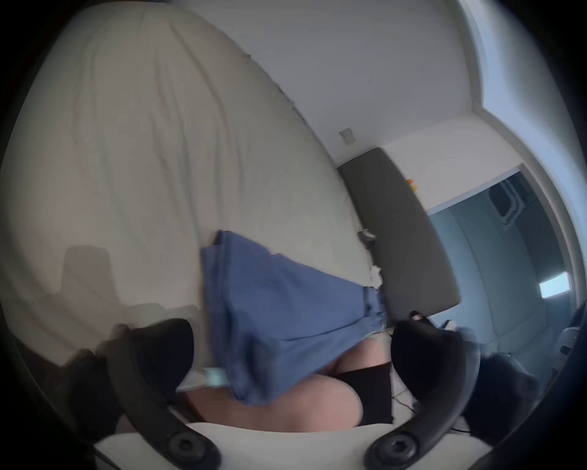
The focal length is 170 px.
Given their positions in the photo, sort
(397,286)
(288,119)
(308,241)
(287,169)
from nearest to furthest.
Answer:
(308,241), (287,169), (288,119), (397,286)

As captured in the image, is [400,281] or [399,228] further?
[399,228]

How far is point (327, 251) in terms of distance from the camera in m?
0.437

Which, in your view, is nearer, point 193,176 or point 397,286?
point 193,176

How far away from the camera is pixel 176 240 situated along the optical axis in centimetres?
12.8

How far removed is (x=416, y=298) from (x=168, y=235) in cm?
113.9

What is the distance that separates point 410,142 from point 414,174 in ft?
1.384

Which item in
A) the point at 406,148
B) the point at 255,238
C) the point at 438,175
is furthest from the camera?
the point at 406,148

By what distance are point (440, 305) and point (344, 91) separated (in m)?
1.600

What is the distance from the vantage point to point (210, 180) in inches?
7.24

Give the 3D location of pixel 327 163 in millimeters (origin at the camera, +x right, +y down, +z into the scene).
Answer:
(236, -502, 1129)

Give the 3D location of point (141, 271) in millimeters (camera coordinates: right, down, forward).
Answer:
(-111, 26, 93)

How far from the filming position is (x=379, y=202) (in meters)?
1.202

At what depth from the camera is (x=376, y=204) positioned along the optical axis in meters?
1.218

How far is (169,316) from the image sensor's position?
99 mm

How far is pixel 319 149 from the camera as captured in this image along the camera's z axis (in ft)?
3.530

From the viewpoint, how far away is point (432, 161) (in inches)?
43.00

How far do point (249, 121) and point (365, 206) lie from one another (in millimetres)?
1142

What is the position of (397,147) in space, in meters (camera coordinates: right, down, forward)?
(0.993, -0.842, 1.341)

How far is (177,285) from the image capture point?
4.54 inches

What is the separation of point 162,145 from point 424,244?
4.069 feet

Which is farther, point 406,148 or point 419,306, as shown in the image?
point 406,148
